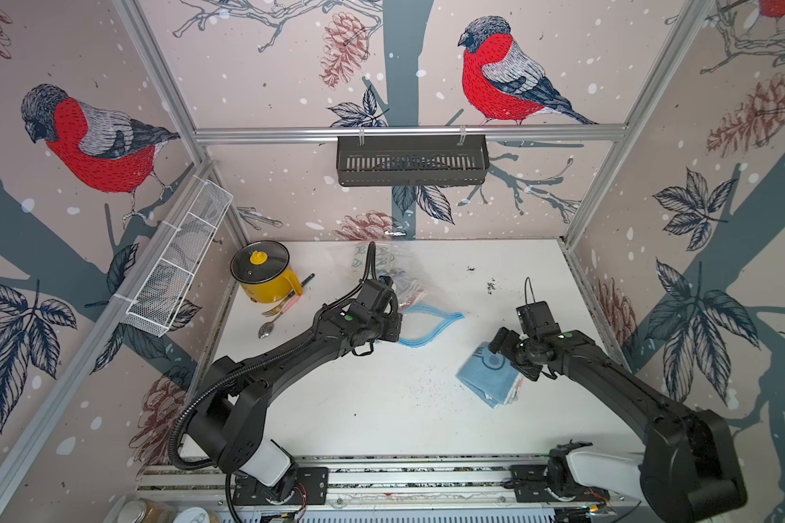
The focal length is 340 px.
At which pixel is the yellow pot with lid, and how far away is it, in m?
(264, 273), 0.983 m
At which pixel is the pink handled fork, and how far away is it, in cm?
(270, 321), 101.7 cm
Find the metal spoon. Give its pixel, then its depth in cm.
(266, 329), 100.9 cm
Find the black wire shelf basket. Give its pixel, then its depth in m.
(364, 160), 0.956 m
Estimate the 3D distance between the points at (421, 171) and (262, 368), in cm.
79.6
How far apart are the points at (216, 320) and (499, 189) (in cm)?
100.8
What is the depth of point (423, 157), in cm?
107.4
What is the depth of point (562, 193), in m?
1.12
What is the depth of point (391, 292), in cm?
69.0
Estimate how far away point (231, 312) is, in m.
1.05
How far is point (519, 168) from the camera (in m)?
1.06
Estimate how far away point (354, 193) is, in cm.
113.2
